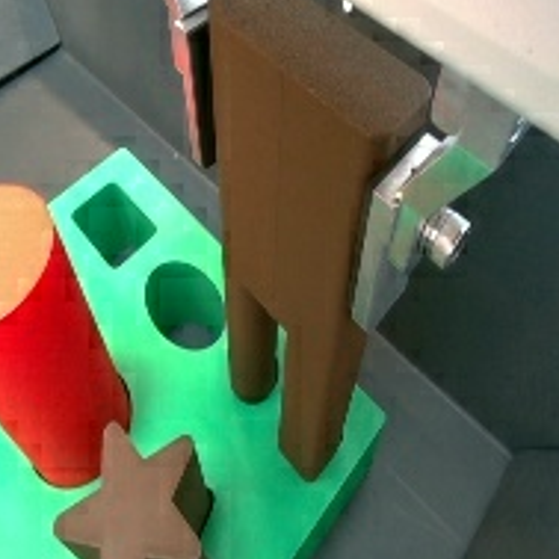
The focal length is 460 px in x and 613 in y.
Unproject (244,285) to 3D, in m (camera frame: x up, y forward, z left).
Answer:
(-0.002, 0.180, 0.014)

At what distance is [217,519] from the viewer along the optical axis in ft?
0.685

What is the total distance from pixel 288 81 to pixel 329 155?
0.67 inches

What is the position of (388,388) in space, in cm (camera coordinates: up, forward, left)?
(-5.3, 29.6, -7.0)

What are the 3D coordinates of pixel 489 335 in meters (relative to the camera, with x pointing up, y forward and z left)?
(-0.024, 0.263, -0.119)

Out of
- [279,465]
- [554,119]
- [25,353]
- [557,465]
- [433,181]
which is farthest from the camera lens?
[557,465]

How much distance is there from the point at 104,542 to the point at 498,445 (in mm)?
229

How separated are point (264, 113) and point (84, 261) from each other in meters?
0.193

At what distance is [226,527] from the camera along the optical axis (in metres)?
0.207

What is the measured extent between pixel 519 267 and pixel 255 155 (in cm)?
17.0

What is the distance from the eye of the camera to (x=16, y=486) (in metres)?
0.215

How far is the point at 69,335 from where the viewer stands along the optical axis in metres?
0.168

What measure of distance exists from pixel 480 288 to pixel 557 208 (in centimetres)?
5.2

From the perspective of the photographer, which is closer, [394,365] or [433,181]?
[433,181]

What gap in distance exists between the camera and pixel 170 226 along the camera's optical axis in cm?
29.3

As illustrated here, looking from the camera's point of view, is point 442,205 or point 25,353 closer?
point 442,205

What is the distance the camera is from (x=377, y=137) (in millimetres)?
104

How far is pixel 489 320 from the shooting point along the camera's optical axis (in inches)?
10.26

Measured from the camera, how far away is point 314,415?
0.180 metres

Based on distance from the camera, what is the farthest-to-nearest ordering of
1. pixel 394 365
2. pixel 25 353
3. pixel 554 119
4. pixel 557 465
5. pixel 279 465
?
pixel 394 365
pixel 557 465
pixel 279 465
pixel 25 353
pixel 554 119

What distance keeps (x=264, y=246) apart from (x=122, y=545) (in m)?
0.092

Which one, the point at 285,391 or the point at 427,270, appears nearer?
the point at 285,391

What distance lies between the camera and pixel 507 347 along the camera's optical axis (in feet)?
0.846
